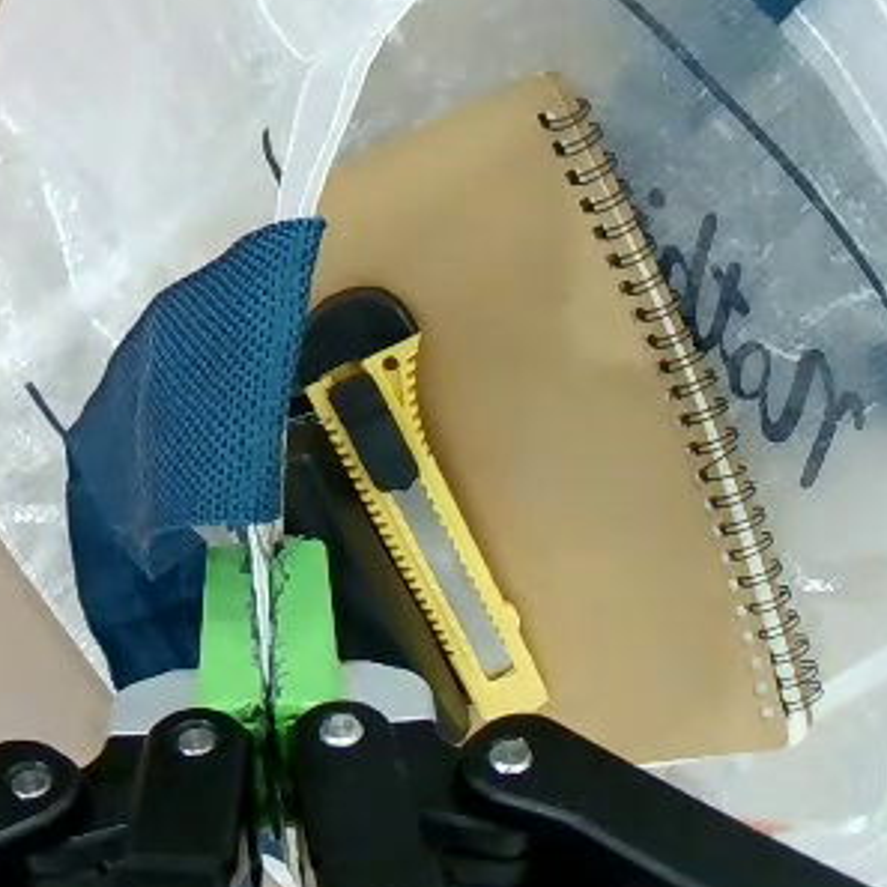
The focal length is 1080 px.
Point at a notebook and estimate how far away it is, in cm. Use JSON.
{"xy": [571, 398], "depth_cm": 22.4}
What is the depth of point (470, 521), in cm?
24.2
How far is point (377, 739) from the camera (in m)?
0.109
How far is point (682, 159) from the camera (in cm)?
19.9
